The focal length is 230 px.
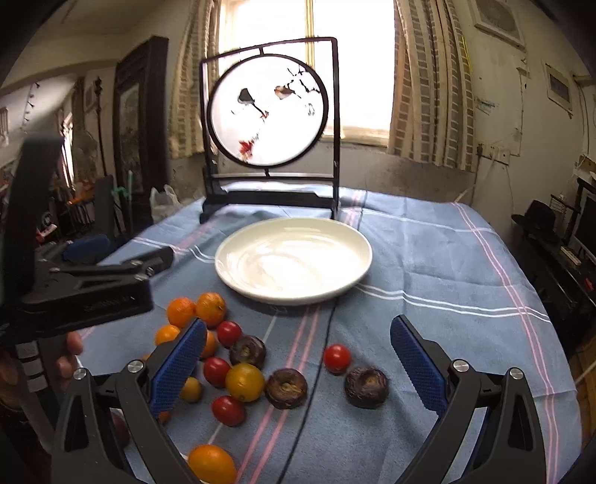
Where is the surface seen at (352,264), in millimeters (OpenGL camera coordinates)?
(85, -17, -362)

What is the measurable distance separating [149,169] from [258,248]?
141.3cm

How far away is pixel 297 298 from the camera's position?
10.41 inches

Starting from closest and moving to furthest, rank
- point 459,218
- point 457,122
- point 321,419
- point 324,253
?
point 321,419, point 324,253, point 459,218, point 457,122

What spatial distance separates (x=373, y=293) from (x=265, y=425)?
0.751 feet

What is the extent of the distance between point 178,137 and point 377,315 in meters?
1.32

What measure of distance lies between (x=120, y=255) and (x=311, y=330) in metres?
0.46

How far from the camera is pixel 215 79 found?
1.01m

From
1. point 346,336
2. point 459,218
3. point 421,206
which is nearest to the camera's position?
point 346,336

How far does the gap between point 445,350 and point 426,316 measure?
0.06 meters

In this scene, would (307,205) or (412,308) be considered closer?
(412,308)

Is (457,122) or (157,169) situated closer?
(457,122)

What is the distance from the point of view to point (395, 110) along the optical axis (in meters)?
0.80

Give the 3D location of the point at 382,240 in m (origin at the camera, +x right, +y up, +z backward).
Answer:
(0.172, 0.027, -0.453)

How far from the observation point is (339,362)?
204mm

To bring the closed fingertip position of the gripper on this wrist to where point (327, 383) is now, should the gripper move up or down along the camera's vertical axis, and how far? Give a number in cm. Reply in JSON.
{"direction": "down", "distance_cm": 9.5}

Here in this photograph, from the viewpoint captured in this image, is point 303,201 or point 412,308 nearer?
point 412,308

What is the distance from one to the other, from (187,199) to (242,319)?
1.42m

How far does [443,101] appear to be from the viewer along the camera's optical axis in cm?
67.2

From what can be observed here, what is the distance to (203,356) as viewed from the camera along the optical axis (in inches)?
8.62

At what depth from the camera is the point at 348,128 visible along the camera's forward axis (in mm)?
1053

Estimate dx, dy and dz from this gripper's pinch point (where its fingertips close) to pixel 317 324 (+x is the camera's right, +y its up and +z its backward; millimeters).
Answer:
(21, -50, -142)

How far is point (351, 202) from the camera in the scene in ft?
2.07

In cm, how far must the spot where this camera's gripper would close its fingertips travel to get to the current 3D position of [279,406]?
11.7

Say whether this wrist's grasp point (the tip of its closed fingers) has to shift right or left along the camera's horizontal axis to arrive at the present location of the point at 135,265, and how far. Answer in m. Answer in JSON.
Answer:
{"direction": "left", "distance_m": 0.102}

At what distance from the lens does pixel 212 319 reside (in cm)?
25.9

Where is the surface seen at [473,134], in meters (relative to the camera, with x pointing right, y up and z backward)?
(0.757, 0.517, -0.681)
